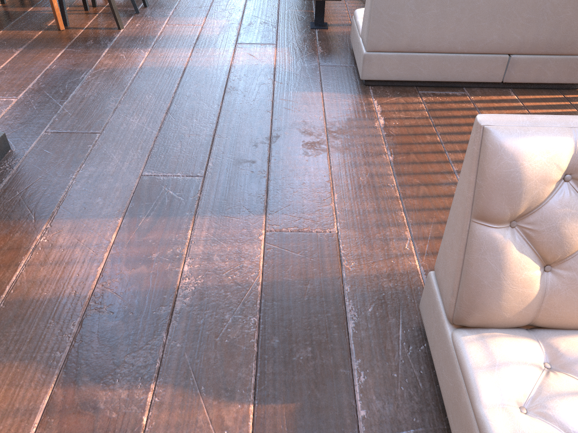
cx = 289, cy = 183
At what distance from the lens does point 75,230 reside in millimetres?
2181

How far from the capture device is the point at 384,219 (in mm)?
2280

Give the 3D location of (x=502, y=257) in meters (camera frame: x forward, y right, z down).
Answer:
(1.33, 0.57, 0.20)

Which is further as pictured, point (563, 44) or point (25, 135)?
point (563, 44)

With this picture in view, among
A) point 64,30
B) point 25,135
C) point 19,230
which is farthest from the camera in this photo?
point 64,30

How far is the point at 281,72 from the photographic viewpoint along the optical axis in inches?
139

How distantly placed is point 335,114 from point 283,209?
3.17 ft

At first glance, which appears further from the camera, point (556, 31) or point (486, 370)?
point (556, 31)

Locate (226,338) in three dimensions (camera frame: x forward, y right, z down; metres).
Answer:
(1.75, -0.22, 0.55)

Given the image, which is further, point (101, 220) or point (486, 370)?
point (101, 220)

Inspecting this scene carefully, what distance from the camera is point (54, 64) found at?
3.58 m

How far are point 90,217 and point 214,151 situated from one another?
2.44ft

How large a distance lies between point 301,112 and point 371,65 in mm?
608

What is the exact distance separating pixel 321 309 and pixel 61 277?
1.03m

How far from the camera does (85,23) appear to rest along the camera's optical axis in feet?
14.0

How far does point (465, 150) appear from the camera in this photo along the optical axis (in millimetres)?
2760

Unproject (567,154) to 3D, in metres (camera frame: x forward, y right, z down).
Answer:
(1.26, 0.70, -0.07)

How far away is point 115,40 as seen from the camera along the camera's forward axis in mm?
3963

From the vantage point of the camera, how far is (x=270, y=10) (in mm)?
4638

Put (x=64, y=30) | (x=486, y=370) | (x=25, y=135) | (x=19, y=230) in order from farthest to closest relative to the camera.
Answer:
(x=64, y=30)
(x=25, y=135)
(x=19, y=230)
(x=486, y=370)

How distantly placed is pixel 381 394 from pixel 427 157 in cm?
144

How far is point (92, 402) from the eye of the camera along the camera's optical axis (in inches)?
61.2

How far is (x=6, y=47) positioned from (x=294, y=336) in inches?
133
